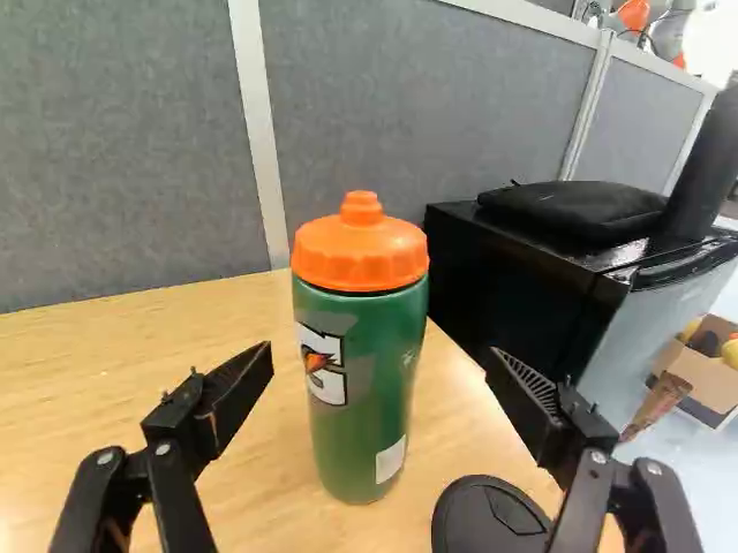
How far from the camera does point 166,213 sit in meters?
0.442

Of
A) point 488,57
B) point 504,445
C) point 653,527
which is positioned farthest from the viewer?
point 488,57

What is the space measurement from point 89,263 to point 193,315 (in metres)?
0.202

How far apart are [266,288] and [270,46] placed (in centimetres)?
37.1

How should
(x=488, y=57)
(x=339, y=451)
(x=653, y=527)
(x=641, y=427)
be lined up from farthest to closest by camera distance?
(x=641, y=427)
(x=488, y=57)
(x=339, y=451)
(x=653, y=527)

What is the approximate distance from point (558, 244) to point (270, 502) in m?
0.482

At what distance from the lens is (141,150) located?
39.4 centimetres

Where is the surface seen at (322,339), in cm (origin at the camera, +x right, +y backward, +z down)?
(-2.6, -12.5, 2.3)

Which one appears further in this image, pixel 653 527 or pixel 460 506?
pixel 460 506

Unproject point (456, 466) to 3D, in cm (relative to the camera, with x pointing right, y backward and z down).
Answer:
(6.5, -23.0, 14.9)

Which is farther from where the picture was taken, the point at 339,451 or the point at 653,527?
the point at 339,451

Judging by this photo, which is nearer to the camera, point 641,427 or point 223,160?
point 223,160

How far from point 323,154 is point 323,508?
514mm

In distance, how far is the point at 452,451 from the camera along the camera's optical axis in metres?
0.241

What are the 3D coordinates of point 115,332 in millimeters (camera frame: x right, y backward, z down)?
(-348, -360, 59)

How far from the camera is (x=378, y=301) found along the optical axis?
0.380 feet

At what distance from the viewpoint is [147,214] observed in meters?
0.431

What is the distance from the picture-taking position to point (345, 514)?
198 millimetres

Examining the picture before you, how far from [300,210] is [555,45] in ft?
2.297

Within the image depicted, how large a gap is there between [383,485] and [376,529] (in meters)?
0.029

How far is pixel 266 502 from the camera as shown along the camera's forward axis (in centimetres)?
20.1

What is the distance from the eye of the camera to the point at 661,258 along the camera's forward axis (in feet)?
1.267

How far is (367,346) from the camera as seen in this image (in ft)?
0.410
